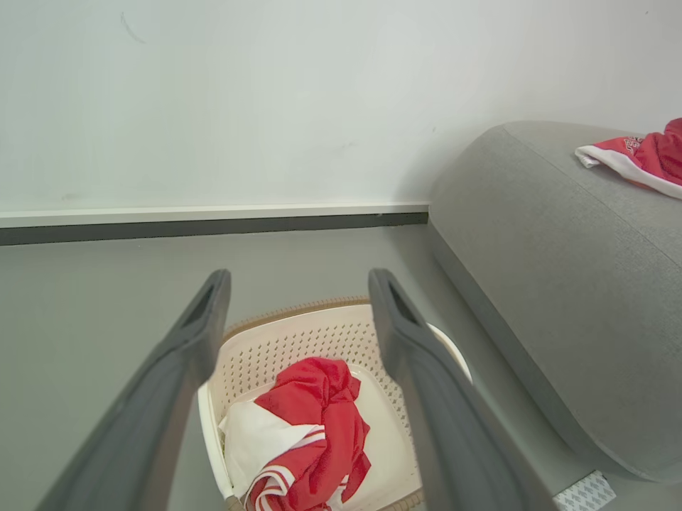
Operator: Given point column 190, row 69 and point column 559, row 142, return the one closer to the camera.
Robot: Point column 190, row 69
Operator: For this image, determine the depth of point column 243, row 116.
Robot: 58.5 cm
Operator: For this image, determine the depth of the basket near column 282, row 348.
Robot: 48.5 cm
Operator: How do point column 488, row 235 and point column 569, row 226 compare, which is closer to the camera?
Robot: Point column 569, row 226
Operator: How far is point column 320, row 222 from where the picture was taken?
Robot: 81.3 cm
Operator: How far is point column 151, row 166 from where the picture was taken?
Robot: 57.2 cm
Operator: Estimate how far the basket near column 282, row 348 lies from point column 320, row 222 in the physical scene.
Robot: 39.2 cm
